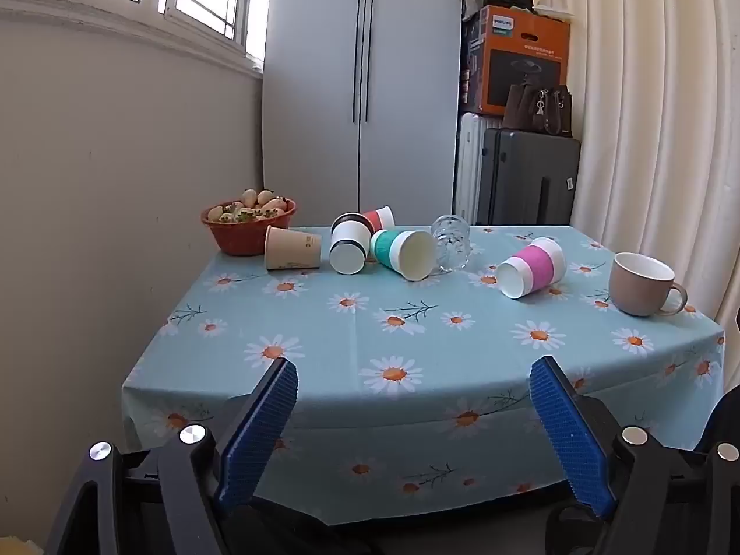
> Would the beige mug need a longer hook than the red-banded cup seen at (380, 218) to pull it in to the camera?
no
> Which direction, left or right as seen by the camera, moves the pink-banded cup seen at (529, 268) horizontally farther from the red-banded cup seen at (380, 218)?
right
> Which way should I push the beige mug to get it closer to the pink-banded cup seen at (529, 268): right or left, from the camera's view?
left
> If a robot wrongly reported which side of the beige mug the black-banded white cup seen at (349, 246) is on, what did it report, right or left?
right
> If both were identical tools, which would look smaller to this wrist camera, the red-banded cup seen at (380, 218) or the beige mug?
the red-banded cup
